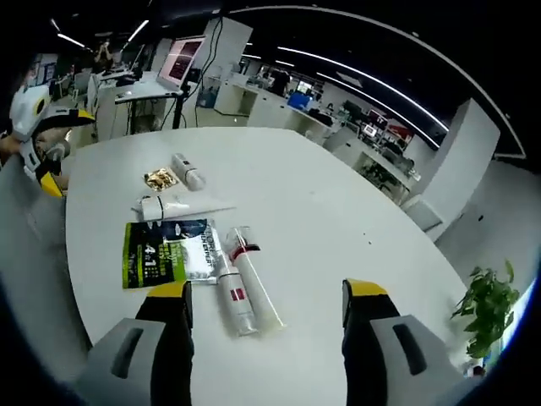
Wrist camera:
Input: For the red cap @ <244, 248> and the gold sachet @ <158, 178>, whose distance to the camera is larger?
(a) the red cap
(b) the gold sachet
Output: (b)
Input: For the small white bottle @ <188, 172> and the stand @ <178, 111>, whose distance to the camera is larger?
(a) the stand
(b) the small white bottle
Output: (a)
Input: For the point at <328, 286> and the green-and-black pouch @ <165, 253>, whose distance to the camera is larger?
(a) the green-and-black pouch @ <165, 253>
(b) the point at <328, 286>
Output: (b)
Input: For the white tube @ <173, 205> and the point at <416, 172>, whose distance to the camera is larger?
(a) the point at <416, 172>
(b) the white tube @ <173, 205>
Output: (a)
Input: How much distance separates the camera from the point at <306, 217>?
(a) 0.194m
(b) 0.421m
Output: (b)
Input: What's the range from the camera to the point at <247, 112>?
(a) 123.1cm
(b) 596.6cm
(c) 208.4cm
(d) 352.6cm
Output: (d)
